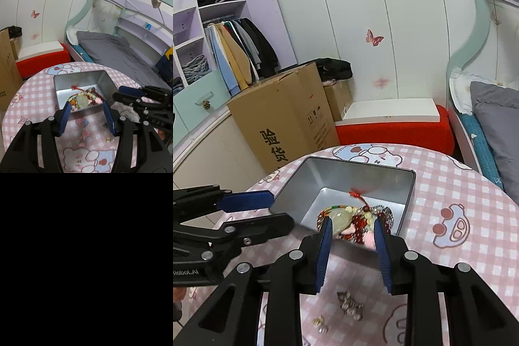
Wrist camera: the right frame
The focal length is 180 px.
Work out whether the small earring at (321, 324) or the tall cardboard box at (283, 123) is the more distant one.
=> The tall cardboard box.
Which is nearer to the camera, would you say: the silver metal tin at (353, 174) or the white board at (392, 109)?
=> The silver metal tin.
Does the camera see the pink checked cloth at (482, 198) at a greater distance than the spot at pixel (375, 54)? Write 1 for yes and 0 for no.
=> 0
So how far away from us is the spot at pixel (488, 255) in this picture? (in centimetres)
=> Approx. 13.8 cm.
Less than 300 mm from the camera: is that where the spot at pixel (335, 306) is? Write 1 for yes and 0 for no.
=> 1
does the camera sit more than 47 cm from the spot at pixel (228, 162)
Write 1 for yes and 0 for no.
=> 1
